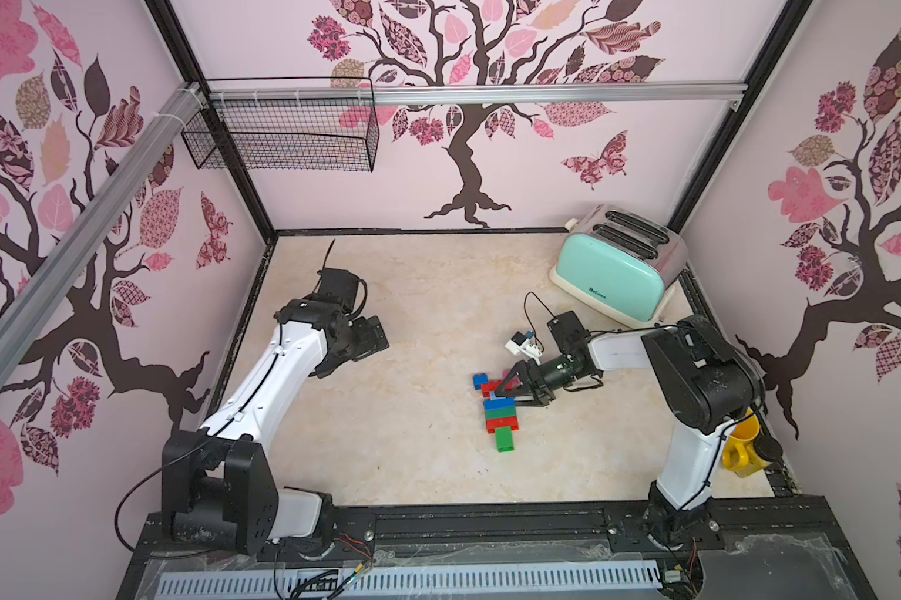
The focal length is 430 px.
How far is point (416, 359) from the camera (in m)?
0.980
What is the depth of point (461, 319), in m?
1.048
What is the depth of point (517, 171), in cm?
115.2
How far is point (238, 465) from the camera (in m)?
0.403
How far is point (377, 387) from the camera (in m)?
0.933
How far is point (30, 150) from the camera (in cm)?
56.4
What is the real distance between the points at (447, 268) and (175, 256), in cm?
61.7
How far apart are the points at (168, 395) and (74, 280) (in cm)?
33.1
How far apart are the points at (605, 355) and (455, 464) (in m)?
0.365
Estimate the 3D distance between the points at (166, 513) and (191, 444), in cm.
7.4
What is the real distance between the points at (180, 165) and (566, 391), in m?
0.892
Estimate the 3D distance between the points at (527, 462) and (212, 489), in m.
0.577
